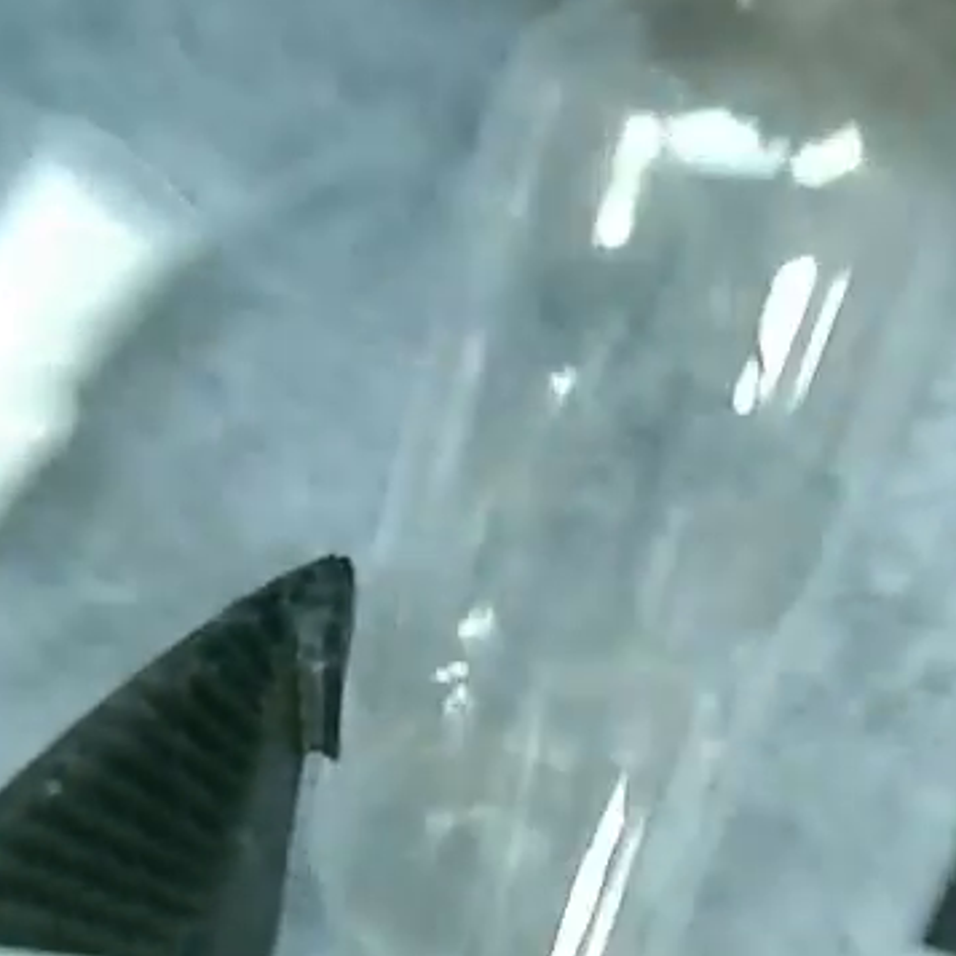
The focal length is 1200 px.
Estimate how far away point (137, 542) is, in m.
0.14
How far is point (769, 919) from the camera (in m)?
0.16
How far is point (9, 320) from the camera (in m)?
0.12
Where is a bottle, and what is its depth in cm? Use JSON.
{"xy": [678, 346], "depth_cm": 12.9}
